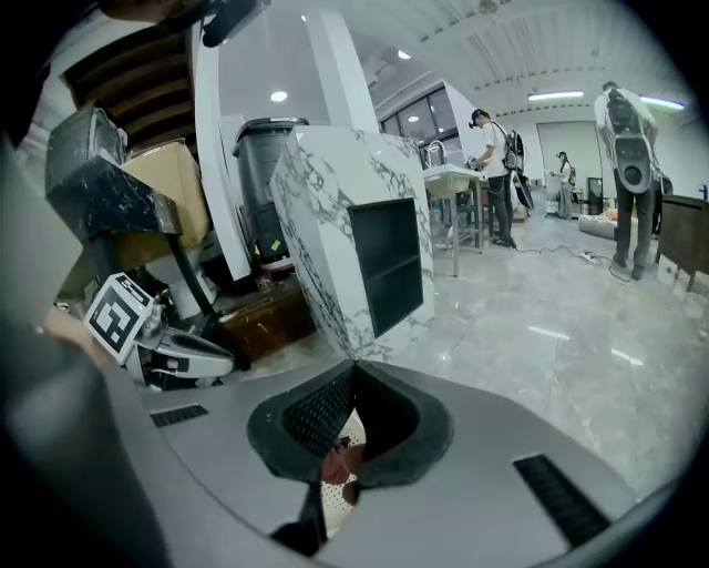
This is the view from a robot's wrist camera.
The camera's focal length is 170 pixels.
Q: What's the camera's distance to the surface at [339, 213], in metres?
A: 0.395 m
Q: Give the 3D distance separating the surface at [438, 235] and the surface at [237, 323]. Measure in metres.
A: 1.749 m
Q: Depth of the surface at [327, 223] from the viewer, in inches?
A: 15.1 in
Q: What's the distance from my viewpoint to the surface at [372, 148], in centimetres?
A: 40.9 cm
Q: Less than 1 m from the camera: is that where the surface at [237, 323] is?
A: Yes
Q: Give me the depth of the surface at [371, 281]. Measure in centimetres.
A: 49.1 cm
